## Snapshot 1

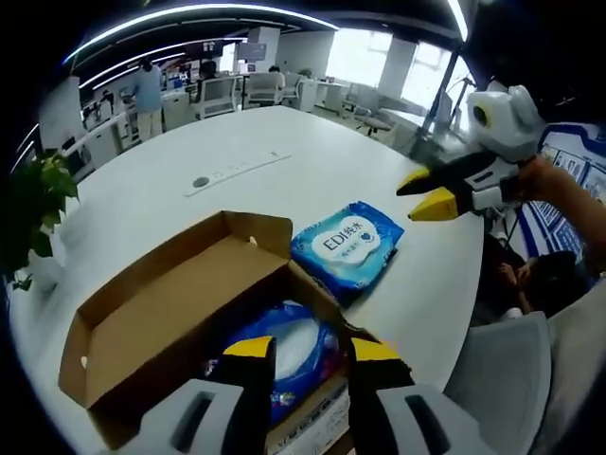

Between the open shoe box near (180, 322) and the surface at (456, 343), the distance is 38 centimetres.
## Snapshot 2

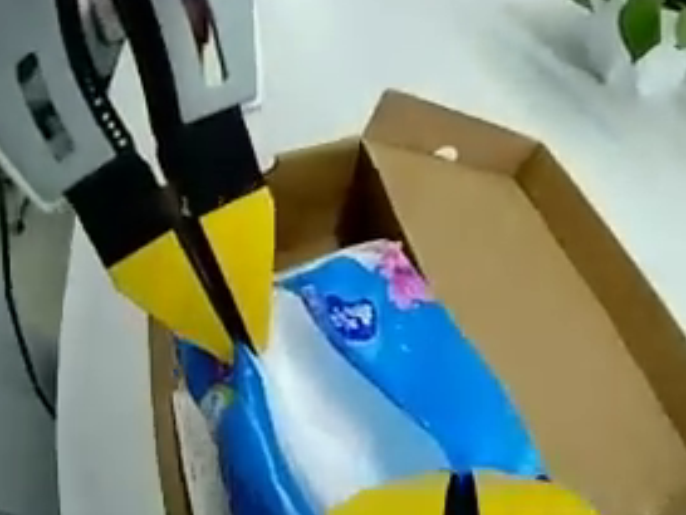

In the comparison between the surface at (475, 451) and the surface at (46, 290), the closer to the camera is the surface at (475, 451).
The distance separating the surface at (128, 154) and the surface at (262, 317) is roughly 6 centimetres.
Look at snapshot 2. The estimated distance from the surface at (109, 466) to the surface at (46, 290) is 139 centimetres.
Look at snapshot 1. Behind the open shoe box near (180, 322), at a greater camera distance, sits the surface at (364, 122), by 218 centimetres.
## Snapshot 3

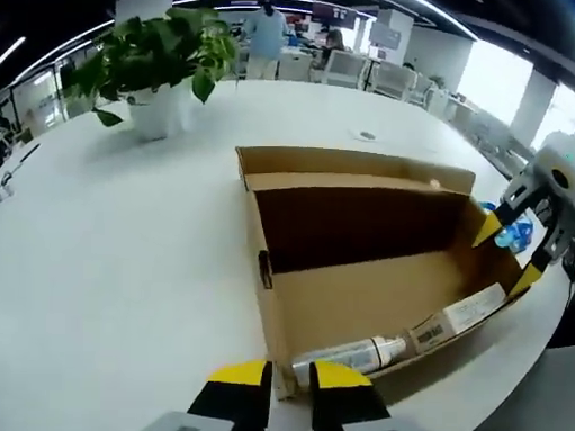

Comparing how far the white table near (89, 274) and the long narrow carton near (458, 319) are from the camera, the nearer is the long narrow carton.
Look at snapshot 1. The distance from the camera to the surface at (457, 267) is 34 centimetres.
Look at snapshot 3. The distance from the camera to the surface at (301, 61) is 253 centimetres.
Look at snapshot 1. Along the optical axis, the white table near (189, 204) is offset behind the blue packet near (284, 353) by 17 centimetres.
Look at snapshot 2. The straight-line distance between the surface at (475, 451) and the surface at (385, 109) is 28 centimetres.
